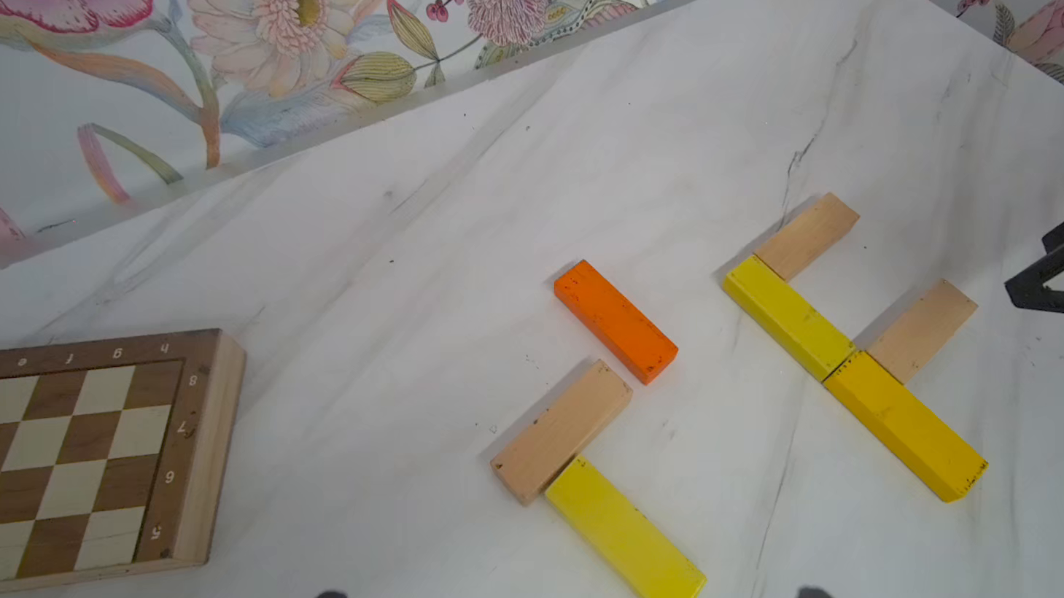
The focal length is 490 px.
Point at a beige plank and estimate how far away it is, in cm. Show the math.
Position in the image: (534, 458)
Opposite edges: (507, 486), (618, 375)
Size in the image = √((618 - 507)² + (486 - 375)²) = 157 px
Actual size ≈ 8.8 cm
Distance from the camera = focal length · actual size / size in the image = 490 · 8.8 / 157 = 27.5 cm
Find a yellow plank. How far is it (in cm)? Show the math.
Position in the image: (661, 574)
Opposite edges: (607, 560), (648, 520)
Size in the image = √((648 - 607)² + (560 - 520)²) = 57 px
Actual size ≈ 2.8 cm
Distance from the camera = focal length · actual size / size in the image = 490 · 2.8 / 57 = 24.1 cm
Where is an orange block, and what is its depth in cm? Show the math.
Position in the image: (597, 303)
Opposite edges: (566, 272), (663, 368)
Size in the image = √((663 - 566)² + (368 - 272)²) = 136 px
Actual size ≈ 8.9 cm
Distance from the camera = focal length · actual size / size in the image = 490 · 8.9 / 136 = 32.1 cm
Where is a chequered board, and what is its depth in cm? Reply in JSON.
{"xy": [28, 467], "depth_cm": 25.0}
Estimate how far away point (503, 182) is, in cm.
39.0
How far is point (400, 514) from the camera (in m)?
0.273
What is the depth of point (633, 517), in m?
0.261
